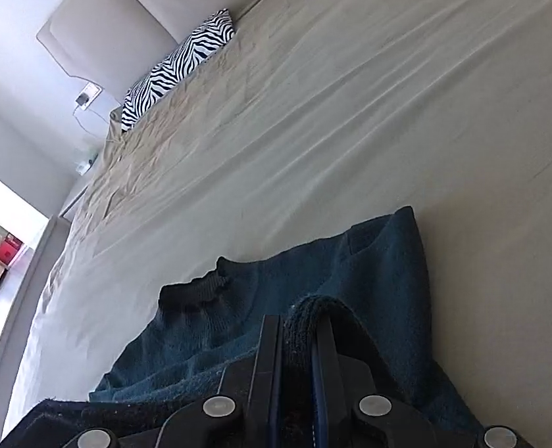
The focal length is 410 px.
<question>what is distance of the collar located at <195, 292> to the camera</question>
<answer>46.6 centimeters</answer>
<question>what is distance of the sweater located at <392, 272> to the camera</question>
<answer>30.5 centimeters</answer>
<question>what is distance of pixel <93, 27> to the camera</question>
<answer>159.3 centimeters</answer>
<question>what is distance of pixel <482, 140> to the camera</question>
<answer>32.3 centimeters</answer>
